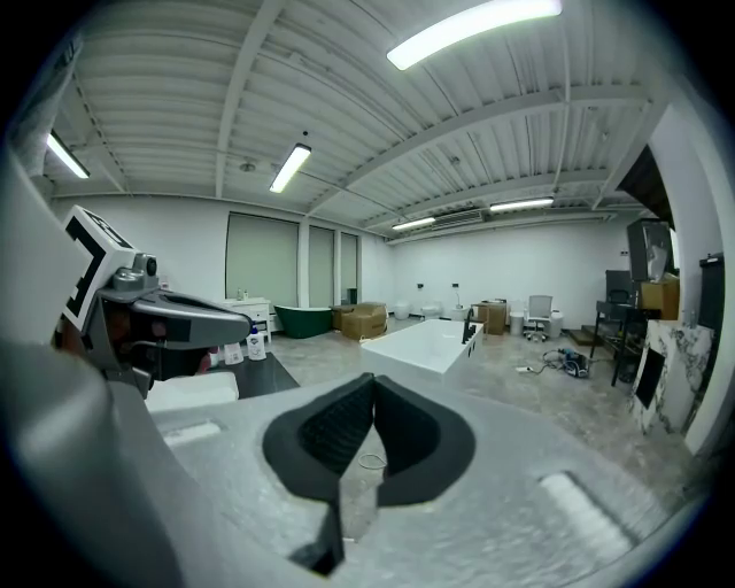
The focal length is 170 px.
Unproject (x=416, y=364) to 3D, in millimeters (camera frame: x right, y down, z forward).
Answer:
(283, 489, 1057)

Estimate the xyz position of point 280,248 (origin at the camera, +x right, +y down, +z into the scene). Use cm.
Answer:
(-207.4, -91.4, 362.9)

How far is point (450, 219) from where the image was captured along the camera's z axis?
394.5 centimetres

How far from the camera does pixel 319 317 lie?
3.624m

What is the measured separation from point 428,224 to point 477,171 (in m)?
2.357

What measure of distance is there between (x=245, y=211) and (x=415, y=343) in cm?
391.1

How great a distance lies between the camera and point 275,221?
3495 millimetres

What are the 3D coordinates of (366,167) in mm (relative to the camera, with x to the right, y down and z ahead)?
(-84, -1833, 2310)

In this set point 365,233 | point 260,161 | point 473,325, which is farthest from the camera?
point 365,233

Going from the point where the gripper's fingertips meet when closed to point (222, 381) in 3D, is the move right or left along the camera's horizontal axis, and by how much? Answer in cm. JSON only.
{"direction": "left", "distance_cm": 53.4}

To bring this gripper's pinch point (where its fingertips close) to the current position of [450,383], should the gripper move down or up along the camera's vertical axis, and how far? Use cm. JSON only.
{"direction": "down", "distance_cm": 58.9}

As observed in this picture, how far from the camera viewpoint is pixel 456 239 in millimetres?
4549

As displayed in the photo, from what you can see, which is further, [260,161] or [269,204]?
[269,204]

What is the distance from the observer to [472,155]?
193.9 cm

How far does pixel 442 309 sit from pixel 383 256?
2.577 metres

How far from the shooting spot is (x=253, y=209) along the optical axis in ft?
9.918

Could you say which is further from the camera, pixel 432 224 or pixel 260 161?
pixel 432 224

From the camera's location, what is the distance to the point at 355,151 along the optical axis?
2.025m

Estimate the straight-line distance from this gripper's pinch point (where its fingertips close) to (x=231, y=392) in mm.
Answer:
616

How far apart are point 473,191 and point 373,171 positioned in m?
1.967

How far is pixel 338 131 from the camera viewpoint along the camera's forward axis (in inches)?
64.62

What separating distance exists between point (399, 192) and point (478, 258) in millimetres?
2702

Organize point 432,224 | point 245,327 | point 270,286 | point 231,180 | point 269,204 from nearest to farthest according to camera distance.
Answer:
point 245,327, point 231,180, point 269,204, point 270,286, point 432,224

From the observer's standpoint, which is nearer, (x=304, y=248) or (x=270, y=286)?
(x=270, y=286)

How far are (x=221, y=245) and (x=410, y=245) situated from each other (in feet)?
16.830

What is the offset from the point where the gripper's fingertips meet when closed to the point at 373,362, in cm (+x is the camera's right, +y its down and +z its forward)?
(1.7, 52.5, 120.5)

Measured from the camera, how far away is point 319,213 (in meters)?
3.932
